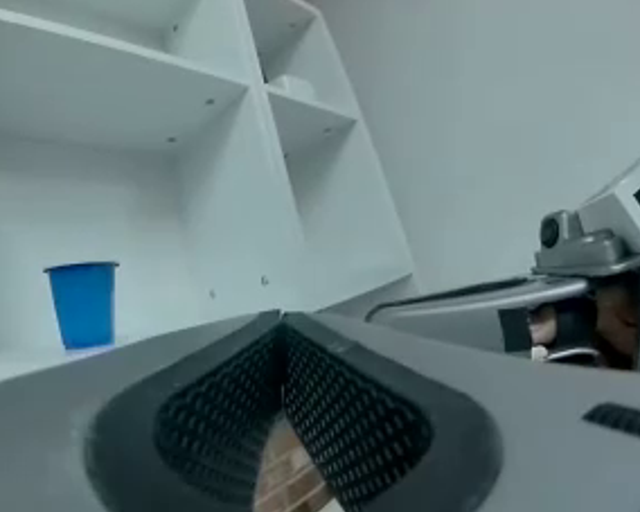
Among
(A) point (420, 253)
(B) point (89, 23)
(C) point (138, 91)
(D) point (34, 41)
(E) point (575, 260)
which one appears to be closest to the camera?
(E) point (575, 260)

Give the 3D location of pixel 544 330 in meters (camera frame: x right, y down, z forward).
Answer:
(0.096, 0.036, 0.140)

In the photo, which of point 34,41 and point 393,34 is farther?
point 393,34

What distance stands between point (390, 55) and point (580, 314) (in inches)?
40.86

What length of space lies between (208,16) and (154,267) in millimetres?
466

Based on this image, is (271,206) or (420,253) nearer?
(271,206)

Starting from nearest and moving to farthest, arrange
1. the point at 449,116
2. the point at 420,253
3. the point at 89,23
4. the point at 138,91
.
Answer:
the point at 138,91 → the point at 89,23 → the point at 449,116 → the point at 420,253

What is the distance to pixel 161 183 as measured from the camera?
1.841 feet

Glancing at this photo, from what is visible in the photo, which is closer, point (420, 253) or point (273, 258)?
point (273, 258)

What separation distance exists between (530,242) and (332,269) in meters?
0.505

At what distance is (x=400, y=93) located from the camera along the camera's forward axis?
0.944m

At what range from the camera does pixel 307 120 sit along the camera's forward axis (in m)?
0.598

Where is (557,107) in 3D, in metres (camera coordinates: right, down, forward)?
(0.603, -0.328, 0.709)

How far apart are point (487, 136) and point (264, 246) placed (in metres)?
0.702

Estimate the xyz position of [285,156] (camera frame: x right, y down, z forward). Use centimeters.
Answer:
(-8.0, -22.6, 75.7)

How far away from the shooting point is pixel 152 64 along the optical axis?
1.081ft

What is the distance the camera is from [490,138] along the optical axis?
32.37 inches

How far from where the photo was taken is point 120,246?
49.2cm

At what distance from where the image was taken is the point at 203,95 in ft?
1.401

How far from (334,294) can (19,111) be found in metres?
0.498

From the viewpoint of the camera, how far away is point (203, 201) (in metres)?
0.538

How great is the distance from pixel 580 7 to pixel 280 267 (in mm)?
959

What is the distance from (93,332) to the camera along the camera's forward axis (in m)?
0.294
